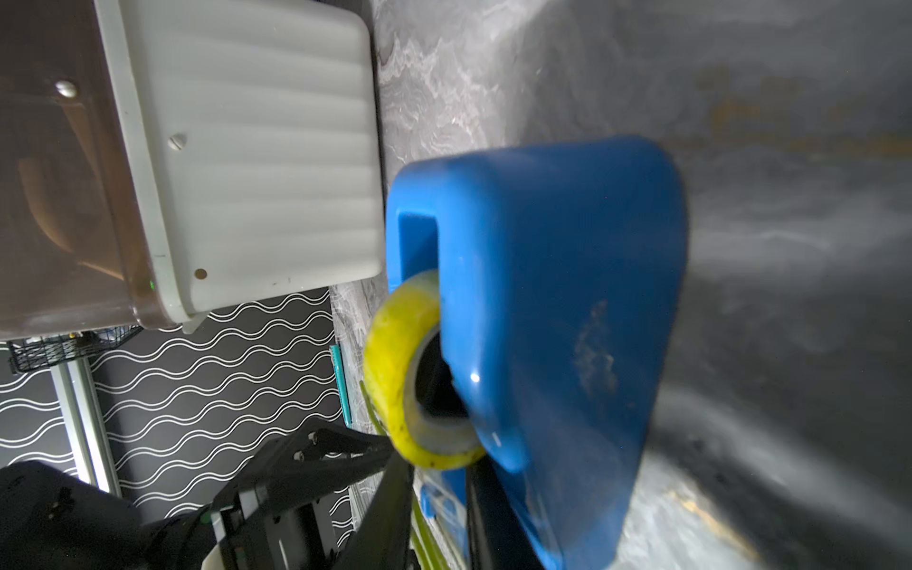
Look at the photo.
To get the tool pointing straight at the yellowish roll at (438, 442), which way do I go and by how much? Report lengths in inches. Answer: left 0.1, up 1.0
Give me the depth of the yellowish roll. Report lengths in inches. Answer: 2.9
